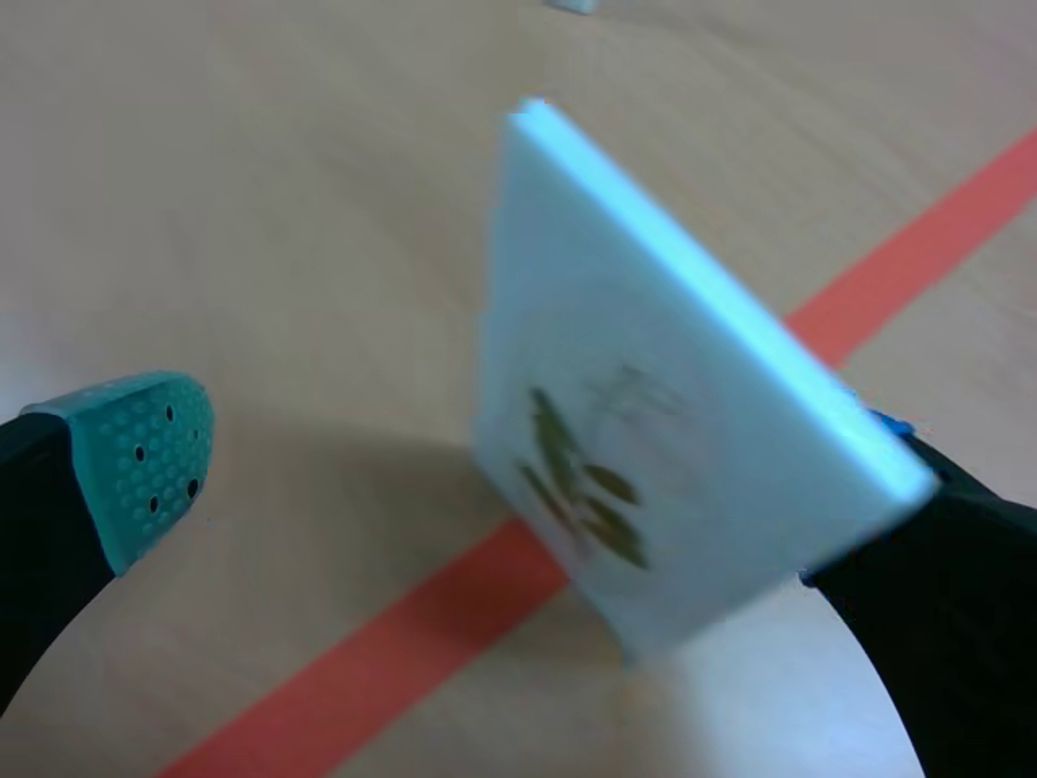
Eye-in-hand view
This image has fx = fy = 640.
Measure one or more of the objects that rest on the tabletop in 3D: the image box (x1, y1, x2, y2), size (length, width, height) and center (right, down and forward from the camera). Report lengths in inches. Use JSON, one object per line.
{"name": "light blue object", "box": [475, 100, 937, 658], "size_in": [2.3, 0.5, 4.0], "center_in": [0.5, 0.6, 4.2]}
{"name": "light blue object", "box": [21, 371, 214, 575], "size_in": [1.2, 0.4, 3.0], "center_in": [-2.3, 0.8, 4.6]}

